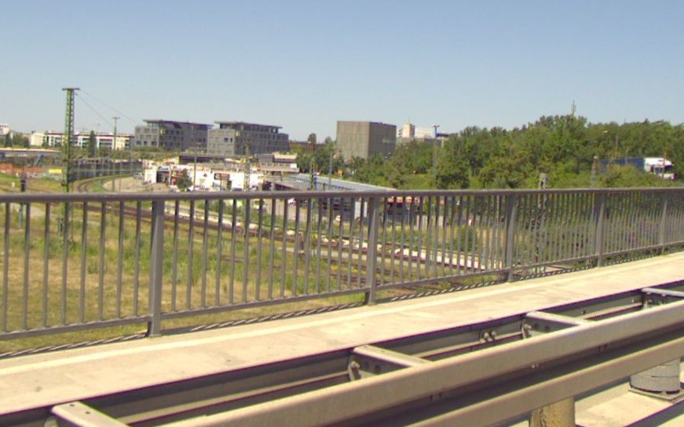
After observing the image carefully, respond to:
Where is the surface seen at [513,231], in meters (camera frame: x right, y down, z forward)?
(1.84, 0.18, 9.15)

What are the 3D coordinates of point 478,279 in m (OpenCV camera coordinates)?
(1.44, 0.68, 8.98)

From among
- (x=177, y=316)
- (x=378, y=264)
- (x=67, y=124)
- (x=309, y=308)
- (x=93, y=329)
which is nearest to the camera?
(x=378, y=264)

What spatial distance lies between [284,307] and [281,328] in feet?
21.5

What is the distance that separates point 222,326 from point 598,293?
36.0 m

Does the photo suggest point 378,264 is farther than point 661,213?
No

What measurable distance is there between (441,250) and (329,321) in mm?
39495

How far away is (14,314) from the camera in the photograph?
43.2 m

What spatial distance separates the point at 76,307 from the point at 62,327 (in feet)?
17.4

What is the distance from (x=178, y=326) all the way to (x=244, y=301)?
9247 millimetres

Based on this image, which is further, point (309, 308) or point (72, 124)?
point (72, 124)

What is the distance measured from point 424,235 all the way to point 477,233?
3.01 feet

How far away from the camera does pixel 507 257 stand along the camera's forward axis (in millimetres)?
9139

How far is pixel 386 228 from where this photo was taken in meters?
7.45

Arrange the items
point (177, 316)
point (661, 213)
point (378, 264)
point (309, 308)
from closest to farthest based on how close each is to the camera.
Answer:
point (378, 264), point (661, 213), point (177, 316), point (309, 308)

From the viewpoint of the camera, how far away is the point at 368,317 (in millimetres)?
49203

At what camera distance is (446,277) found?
26.8 ft

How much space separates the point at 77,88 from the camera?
6761cm

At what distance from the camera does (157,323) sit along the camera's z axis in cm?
4338

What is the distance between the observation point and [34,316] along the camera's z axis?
4306 cm

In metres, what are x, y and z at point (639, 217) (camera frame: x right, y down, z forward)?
(4.05, 0.04, 11.80)

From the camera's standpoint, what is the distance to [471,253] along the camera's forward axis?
28.4 feet
